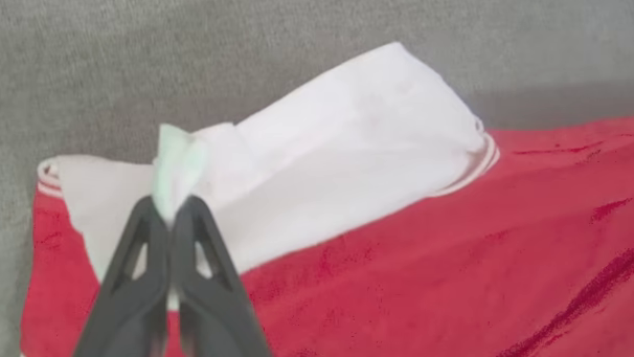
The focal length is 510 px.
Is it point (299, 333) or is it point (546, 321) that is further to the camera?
point (546, 321)

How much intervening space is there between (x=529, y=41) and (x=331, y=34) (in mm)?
139

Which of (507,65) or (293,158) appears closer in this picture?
(293,158)

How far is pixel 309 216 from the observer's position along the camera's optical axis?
0.490ft

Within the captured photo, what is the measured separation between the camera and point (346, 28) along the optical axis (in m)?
0.249

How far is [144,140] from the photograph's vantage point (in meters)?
0.190

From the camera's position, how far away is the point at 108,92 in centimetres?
18.2

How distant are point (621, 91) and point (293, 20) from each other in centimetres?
25.1

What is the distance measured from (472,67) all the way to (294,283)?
0.517ft

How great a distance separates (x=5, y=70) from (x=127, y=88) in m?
0.045

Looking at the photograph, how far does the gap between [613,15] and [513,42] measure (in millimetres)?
108

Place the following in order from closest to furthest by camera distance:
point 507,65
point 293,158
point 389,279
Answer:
point 293,158 < point 389,279 < point 507,65

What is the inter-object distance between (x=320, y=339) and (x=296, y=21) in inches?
5.49

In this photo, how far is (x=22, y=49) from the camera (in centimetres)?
16.5

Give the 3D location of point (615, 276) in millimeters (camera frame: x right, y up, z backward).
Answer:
(159, -53, -325)

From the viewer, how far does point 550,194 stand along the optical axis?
28.1 centimetres

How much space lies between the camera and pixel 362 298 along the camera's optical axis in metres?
0.236

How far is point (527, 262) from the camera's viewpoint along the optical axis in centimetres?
29.0

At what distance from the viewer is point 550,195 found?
281 mm

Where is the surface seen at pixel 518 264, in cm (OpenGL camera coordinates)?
(9.7, -4.3, -28.7)

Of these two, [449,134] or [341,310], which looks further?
[341,310]

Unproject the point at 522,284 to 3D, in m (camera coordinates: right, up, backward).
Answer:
(0.099, -0.053, -0.288)

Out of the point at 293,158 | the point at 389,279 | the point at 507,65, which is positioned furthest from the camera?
the point at 507,65
